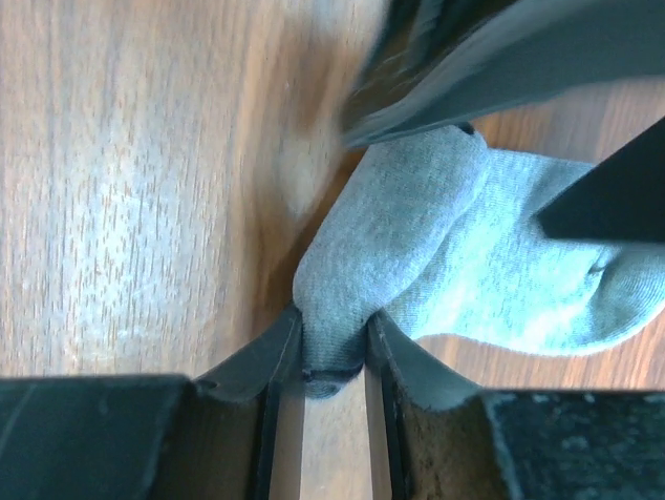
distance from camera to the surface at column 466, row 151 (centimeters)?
12.0cm.
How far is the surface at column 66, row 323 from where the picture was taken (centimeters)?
14.1cm.
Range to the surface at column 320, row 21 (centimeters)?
14.1cm or so.
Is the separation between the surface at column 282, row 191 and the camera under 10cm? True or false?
false
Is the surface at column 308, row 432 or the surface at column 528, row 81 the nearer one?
The surface at column 528, row 81 is nearer the lens.
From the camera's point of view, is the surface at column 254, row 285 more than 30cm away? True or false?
false
